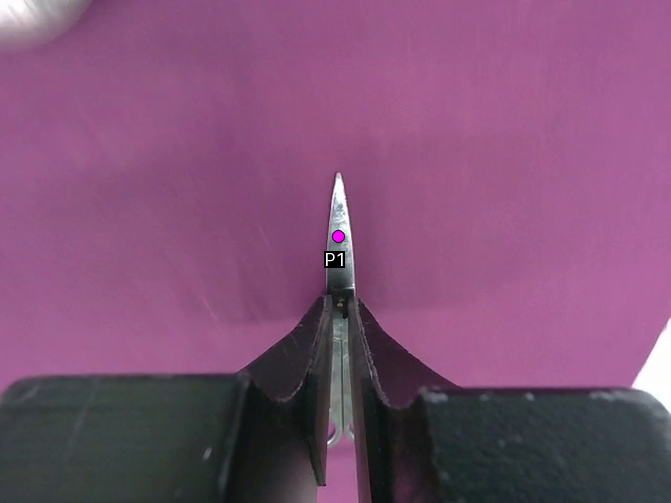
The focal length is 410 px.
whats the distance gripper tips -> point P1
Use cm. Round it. 3 centimetres.
